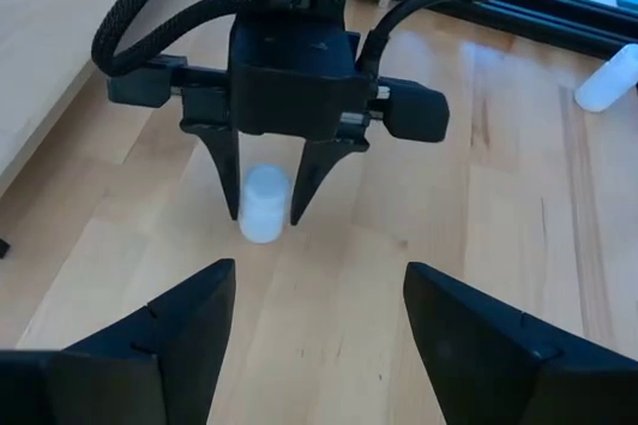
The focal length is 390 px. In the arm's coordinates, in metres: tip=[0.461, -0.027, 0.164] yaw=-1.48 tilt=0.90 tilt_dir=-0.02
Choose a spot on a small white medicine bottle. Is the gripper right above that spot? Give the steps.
Small white medicine bottle: pixel (263, 205)
Spot straight below the gripper: (268, 373)
Error right in the image ≈ -0.010 m
Error up in the image ≈ 0.092 m
Image right, in the arm's axes = (cos(yaw), sin(yaw)) = (cos(-1.48), sin(-1.48)) = (0.091, -0.996)
Image up, in the arm's axes = (-sin(yaw), cos(yaw)) = (0.996, 0.091)
Move = error right × image right + error up × image up = -0.010 × (0.091, -0.996) + 0.092 × (0.996, 0.091) = (0.091, 0.018) m
Goal = tip + move = (0.461, -0.027) + (0.091, 0.018) = (0.552, -0.009) m
Distance to move = √(0.091² + 0.018²) = 0.093 m
Lined up (within 0.02 m)? 0.093 ≥ 0.02, so no
